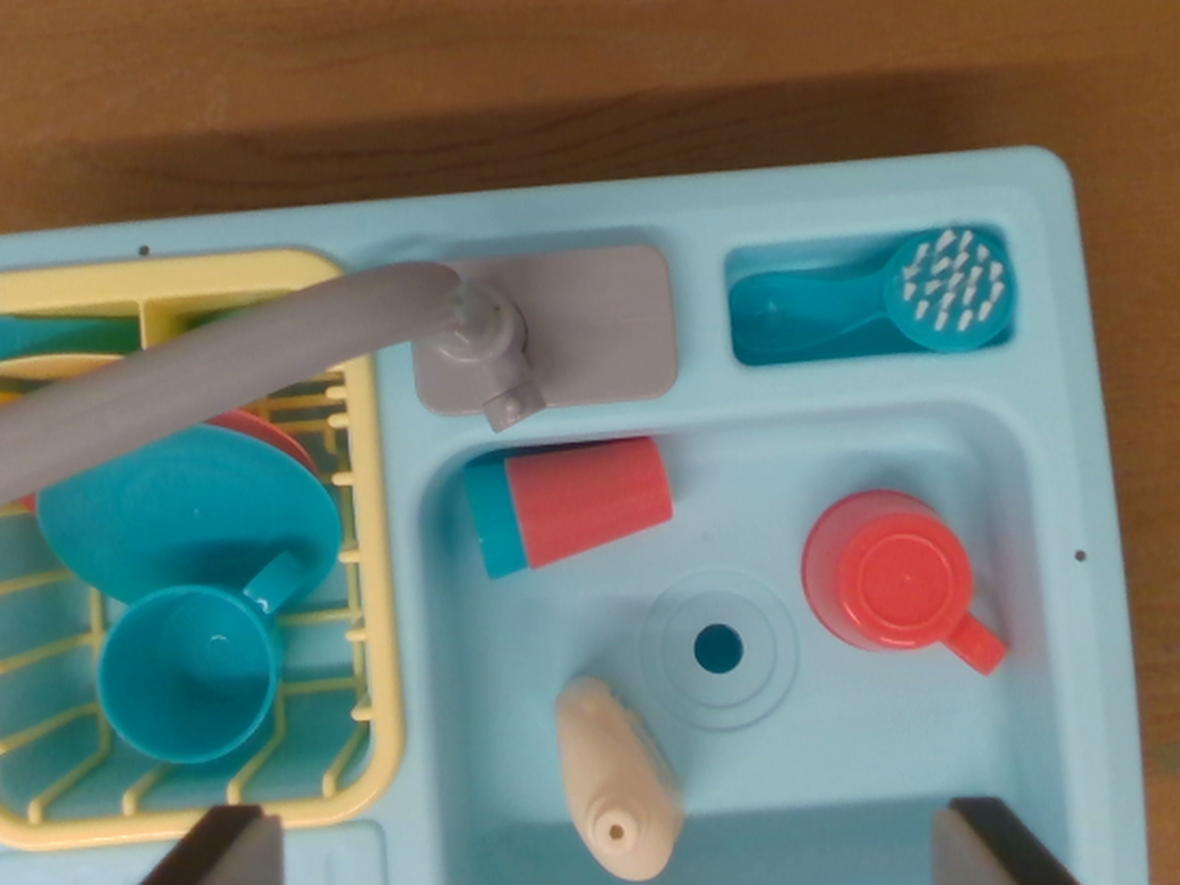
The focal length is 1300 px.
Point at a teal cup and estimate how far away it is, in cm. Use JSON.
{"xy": [184, 672], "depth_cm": 47.4}
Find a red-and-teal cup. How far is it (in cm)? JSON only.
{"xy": [569, 503], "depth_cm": 45.2}
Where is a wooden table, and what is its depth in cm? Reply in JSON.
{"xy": [556, 9], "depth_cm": 53.7}
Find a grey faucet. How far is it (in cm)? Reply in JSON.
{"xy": [197, 394], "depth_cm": 25.5}
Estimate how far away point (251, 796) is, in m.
0.42
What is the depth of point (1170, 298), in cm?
52.6
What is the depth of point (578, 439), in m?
0.44
